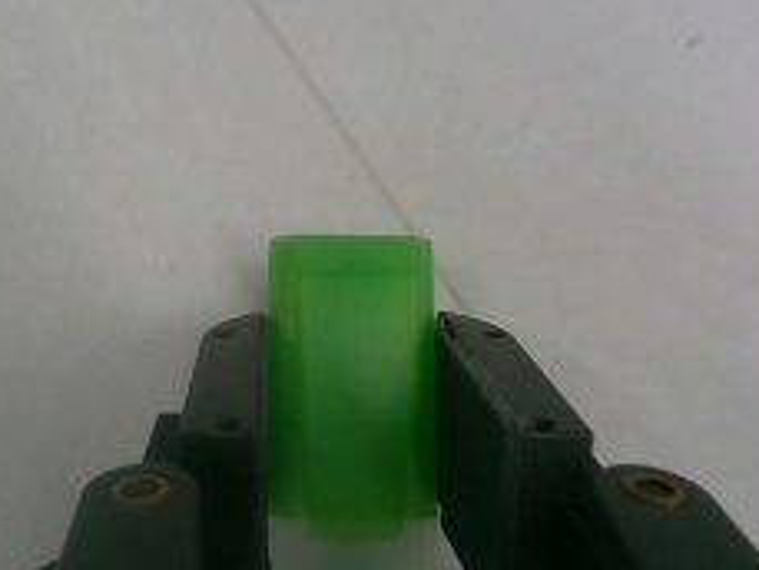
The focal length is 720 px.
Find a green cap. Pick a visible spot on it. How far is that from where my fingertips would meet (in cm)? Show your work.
Where the fingertips would meet: pixel (344, 376), depth ~ 11.2 cm
Green cap: pixel (349, 280), depth ~ 8.6 cm
Ahead = object depth - fingertip depth = 8.6 - 11.2 = -2.6 cm
Right of the fingertips ~ -0.1 cm
Down from the fingertips ~ -1.3 cm
Straight-line distance = sqrt(ahead**2 + right**2 + down**2) = sqrt((-2.6)**2 + (-0.1)**2 + (-1.3)**2) = 2.9 cm
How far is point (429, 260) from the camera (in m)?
0.089
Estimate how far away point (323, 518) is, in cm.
8.1
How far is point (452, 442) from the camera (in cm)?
8.2
